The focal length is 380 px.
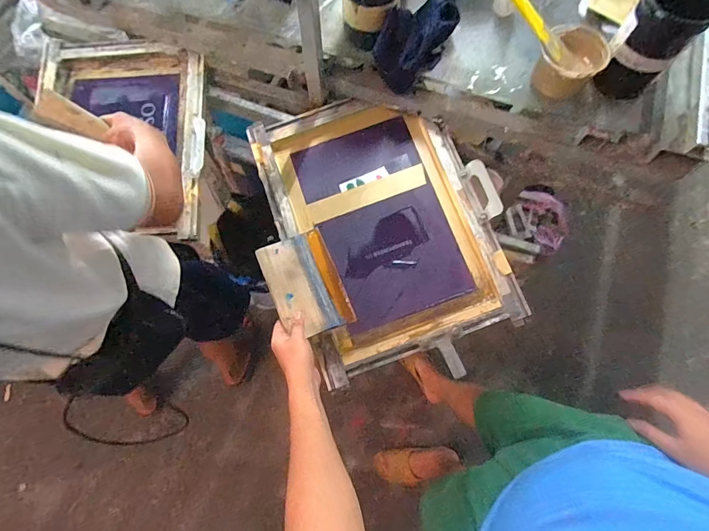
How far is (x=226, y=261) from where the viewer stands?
117.6cm

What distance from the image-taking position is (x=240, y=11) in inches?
29.56

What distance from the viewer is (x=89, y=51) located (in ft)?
2.796

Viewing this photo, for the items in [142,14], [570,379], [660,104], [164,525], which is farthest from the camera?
[570,379]

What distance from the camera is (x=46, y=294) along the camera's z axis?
15.50 inches

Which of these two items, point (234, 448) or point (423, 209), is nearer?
point (423, 209)

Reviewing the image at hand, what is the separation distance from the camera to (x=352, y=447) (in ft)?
4.180

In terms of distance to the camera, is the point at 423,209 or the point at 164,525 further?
the point at 164,525

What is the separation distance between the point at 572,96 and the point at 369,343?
568 millimetres

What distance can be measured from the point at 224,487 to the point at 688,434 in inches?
49.12

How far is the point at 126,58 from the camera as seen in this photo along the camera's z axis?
0.856m

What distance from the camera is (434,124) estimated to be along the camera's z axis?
784 mm

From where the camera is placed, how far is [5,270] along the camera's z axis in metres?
0.345

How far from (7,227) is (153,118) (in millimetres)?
592

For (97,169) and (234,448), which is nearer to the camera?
(97,169)

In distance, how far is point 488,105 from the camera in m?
0.741

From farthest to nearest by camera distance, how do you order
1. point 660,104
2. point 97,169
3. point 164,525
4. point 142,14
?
point 164,525 → point 142,14 → point 660,104 → point 97,169

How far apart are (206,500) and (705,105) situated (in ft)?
5.152

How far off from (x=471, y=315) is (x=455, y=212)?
0.211 m

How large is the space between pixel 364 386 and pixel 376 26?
41.77 inches

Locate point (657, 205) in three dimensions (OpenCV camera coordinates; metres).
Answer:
(1.094, -0.216, 1.381)

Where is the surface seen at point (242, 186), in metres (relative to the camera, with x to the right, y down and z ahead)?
(-0.334, -0.235, 1.138)

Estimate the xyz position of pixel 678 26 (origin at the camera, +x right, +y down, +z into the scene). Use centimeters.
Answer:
(47.8, -35.2, 56.3)
